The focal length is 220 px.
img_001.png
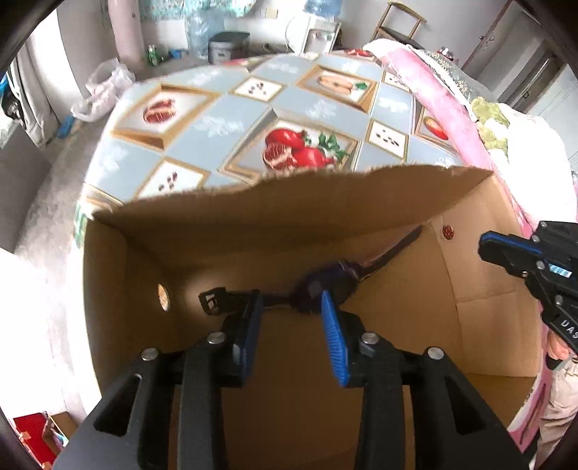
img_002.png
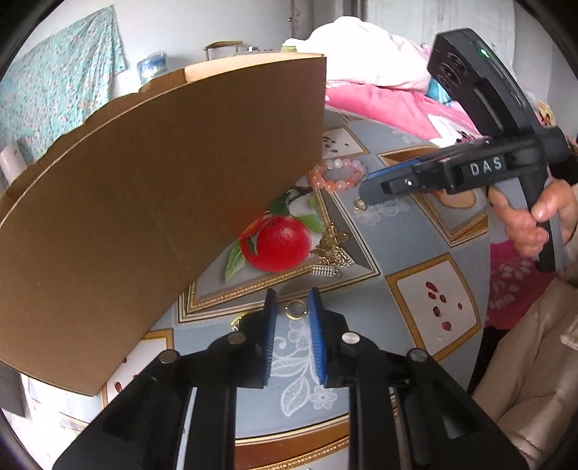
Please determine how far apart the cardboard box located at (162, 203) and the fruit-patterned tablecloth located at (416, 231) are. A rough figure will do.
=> 0.17 meters.
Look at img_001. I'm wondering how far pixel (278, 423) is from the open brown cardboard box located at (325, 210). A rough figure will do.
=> 0.17 meters.
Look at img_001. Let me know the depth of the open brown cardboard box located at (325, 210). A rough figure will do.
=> 0.13 meters.
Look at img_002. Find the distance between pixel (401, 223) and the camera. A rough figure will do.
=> 0.16 meters.
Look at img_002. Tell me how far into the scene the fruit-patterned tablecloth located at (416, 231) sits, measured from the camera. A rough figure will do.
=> 0.15 meters.
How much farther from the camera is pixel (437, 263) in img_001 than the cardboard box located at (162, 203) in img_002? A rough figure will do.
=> 0.13 meters.
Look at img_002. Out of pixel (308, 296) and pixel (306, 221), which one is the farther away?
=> Pixel (306, 221).
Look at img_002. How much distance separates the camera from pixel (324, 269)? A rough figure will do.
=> 0.14 meters.
